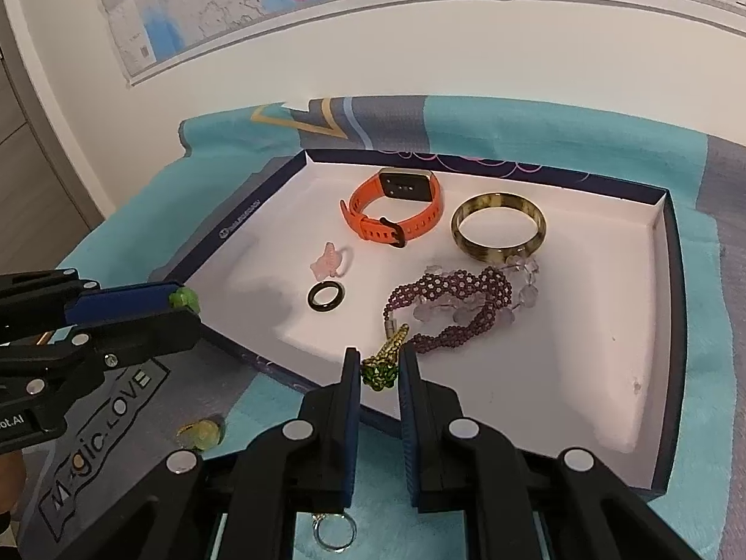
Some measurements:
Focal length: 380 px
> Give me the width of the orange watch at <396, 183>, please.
Maybe 0.068 m.
